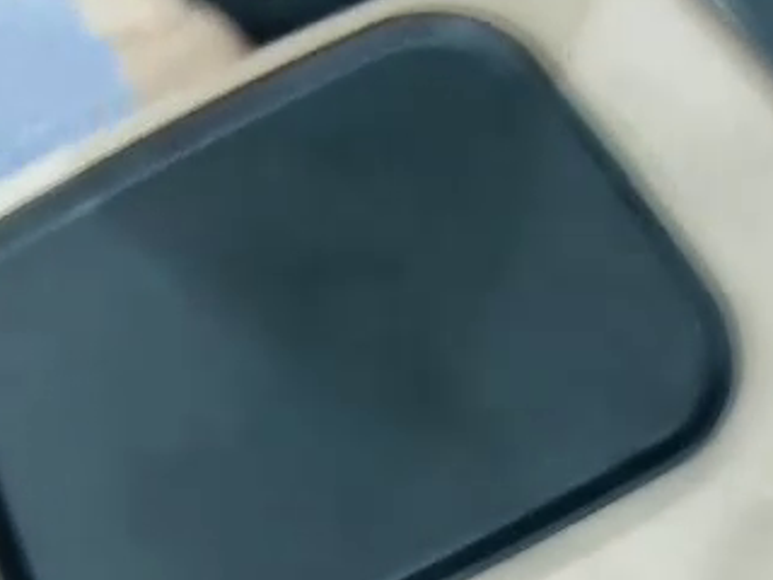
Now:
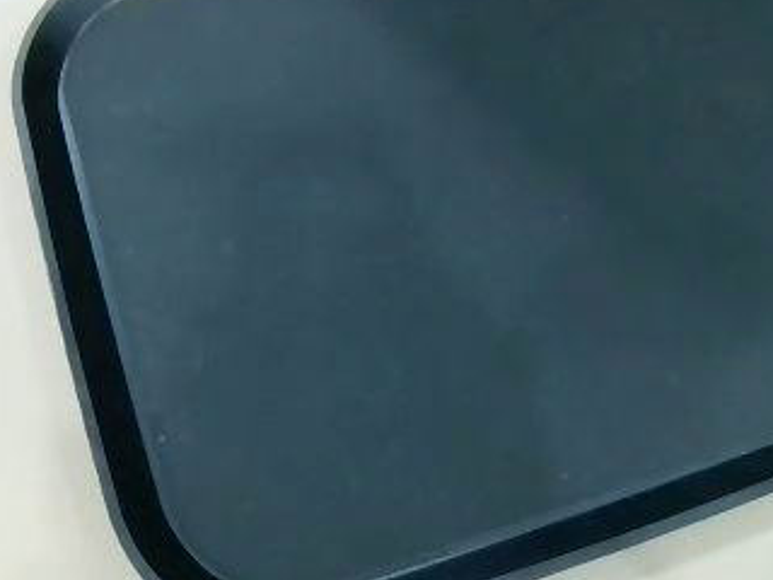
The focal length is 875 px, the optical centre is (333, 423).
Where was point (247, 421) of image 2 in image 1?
[103, 571]
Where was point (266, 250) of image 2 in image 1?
[105, 445]
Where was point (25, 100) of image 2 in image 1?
out of view
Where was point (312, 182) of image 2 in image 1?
[131, 390]
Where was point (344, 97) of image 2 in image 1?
[148, 321]
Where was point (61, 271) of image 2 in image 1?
out of view
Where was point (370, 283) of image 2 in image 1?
[177, 460]
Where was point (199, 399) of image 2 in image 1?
[70, 559]
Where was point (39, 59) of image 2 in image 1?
out of view
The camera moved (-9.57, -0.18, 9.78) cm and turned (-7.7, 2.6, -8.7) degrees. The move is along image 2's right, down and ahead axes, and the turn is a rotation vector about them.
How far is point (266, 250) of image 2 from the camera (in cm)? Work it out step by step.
Same point in image 1: (105, 445)
Lens distortion: small
Without the rotation = (105, 445) rotated by (7.7, -2.6, 8.7) degrees = (68, 288)
Disparity in x = 68 - 266 = -198 px
Pixels from centre = 68 - 333 = -265 px
Depth = (focal length × move right - pixels from centre × move ahead) / disparity = (875 × (-9.57) - (-265) × 9.78) / (-198) = (-8373.75 - (-2591.7)) / (-198) = -5782.05 / (-198) = 29.2 cm
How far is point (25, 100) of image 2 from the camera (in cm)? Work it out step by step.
Same point in image 1: out of view, so can't triangulate
Depth ≈ 28.8 cm
